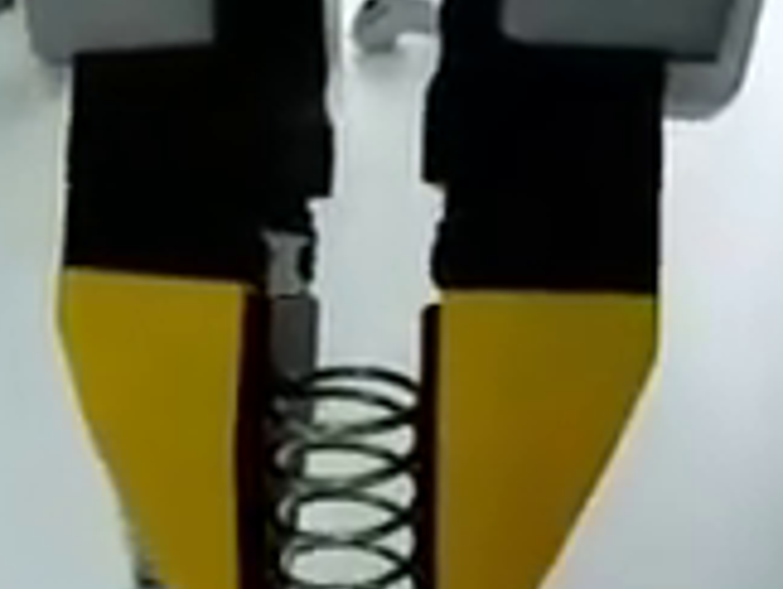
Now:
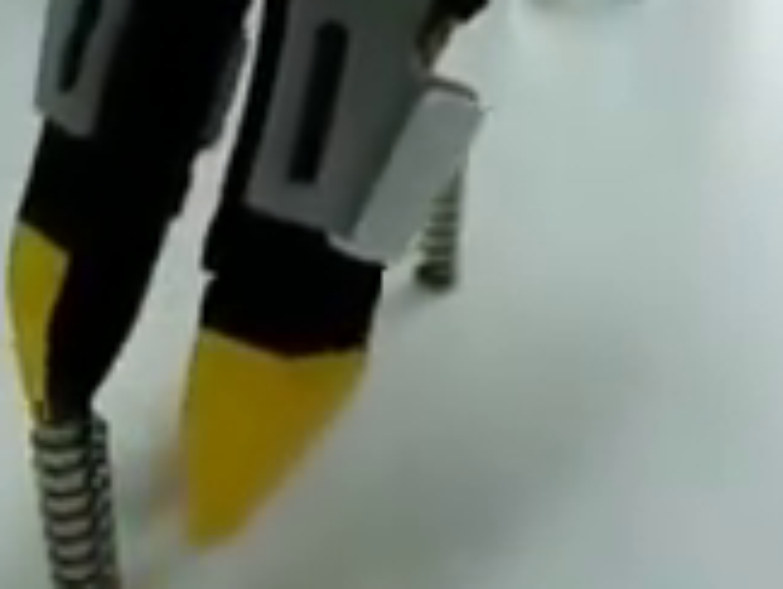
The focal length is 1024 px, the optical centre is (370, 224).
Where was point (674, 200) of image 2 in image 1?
hidden
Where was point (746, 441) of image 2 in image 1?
[631, 513]
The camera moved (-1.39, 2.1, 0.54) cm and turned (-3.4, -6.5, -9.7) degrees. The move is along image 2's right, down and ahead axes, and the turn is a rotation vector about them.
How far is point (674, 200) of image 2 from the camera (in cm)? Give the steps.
Match in image 1: hidden, so can't triangulate
Depth ≈ 45.0 cm
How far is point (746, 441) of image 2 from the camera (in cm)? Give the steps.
Match in image 1: (631, 513)
Lens distortion: too large to triangulate
Depth ≈ 28.2 cm
